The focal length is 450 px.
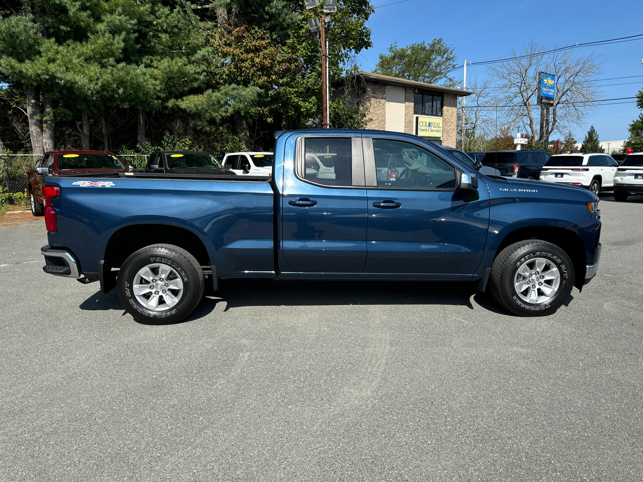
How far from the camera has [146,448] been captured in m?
2.65

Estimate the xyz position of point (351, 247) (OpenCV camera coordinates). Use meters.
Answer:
(0.30, 0.06, 4.55)

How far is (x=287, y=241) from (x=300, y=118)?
775 inches

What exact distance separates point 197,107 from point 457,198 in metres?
15.9

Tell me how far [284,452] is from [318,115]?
23.3 m

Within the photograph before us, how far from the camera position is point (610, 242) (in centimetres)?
891

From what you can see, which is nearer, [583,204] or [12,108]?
[583,204]

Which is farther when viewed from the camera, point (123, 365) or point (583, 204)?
point (583, 204)

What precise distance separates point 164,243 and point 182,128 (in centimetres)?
1764

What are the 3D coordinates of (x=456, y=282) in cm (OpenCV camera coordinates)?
(185, 57, 614)

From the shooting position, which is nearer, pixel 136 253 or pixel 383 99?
pixel 136 253

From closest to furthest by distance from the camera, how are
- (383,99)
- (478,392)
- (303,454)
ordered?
(303,454) < (478,392) < (383,99)

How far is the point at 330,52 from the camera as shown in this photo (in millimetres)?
21766

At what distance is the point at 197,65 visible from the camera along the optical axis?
18.2 m

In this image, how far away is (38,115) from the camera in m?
15.4

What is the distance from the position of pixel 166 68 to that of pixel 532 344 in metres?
16.9

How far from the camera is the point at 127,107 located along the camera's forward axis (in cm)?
1769

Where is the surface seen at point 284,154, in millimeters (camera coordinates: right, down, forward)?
(-379, -892, 4613)

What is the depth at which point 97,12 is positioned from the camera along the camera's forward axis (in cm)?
1508

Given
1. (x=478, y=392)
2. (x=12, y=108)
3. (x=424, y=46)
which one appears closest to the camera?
(x=478, y=392)

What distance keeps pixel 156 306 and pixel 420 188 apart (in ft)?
9.66

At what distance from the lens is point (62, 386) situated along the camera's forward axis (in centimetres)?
335

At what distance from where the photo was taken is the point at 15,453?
2594 millimetres
